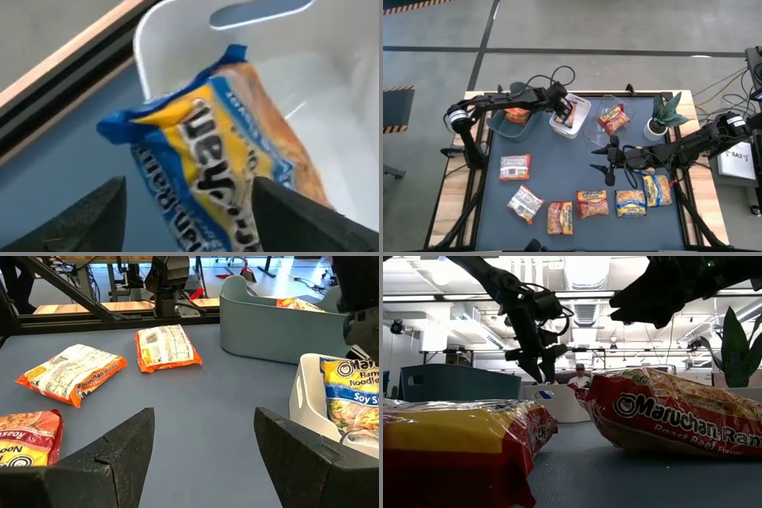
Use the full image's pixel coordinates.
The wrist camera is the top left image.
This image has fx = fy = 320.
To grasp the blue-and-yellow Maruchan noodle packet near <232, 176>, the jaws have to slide right.
